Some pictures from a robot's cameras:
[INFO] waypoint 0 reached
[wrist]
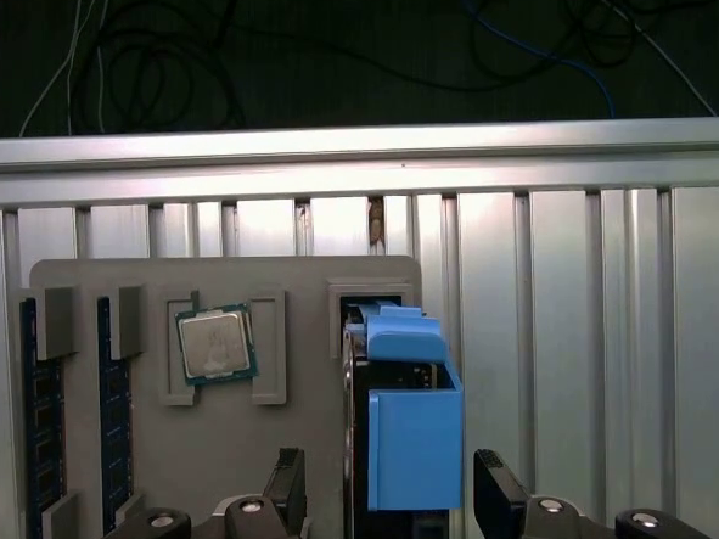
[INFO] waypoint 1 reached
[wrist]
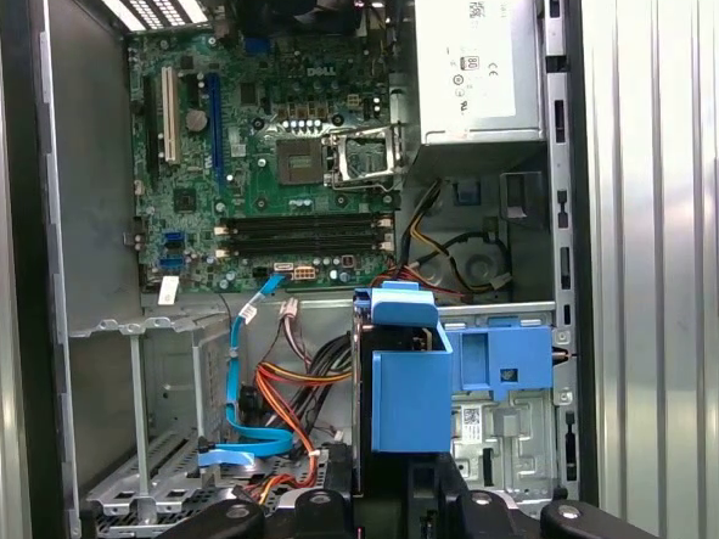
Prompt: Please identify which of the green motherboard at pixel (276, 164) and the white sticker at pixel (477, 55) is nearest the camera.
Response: the white sticker

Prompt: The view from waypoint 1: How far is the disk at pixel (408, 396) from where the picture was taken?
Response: about 0.118 m

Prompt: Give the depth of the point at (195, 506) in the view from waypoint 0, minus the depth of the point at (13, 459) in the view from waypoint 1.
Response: -0.219 m

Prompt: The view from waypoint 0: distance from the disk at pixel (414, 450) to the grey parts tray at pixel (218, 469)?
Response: about 0.188 m

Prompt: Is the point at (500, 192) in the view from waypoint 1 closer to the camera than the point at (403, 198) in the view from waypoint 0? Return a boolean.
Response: false

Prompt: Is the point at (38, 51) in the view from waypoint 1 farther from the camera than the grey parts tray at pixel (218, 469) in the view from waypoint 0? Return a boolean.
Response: true

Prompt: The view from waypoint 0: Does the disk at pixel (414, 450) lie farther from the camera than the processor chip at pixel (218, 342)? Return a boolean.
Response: false

